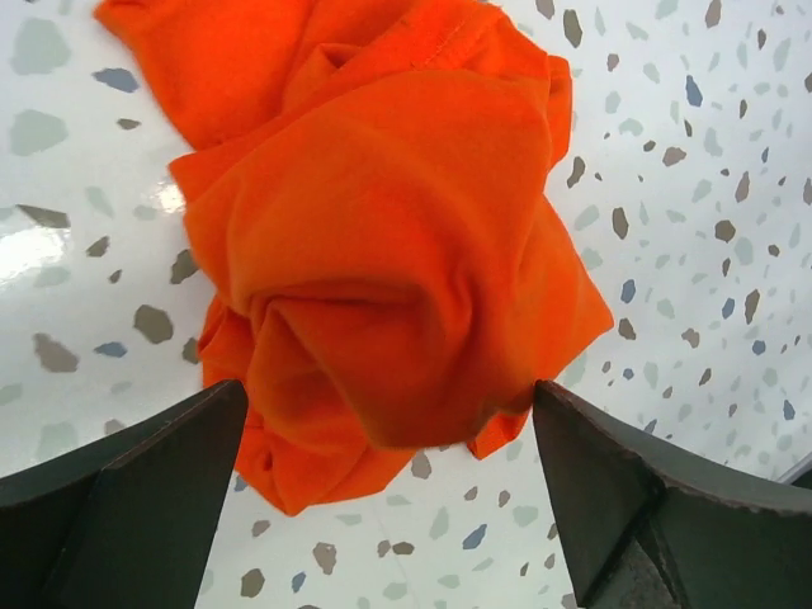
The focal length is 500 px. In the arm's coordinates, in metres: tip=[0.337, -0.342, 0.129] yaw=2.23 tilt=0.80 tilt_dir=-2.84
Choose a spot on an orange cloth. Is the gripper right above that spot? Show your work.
Orange cloth: at (385, 250)
Going straight down, the gripper lands at: (379, 384)
Offset right in the picture ~ 0.000 m
Offset up in the picture ~ 0.041 m
Picture right, in the arm's axes = (cos(yaw), sin(yaw)) = (cos(2.23), sin(2.23)) = (-0.612, 0.790)
Picture up, in the arm's axes = (-sin(yaw), cos(yaw)) = (-0.790, -0.612)
Move = offset right * picture right + offset up * picture up = 0.000 * (-0.612, 0.790) + 0.041 * (-0.790, -0.612) = (-0.032, -0.025) m
New position = tip + move = (0.337, -0.342) + (-0.032, -0.025) = (0.305, -0.367) m
Length of the move = sqrt((-0.032)**2 + (-0.025)**2) = 0.041 m
Lined up (within 0.02 m)? 0.041 >= 0.02, so no
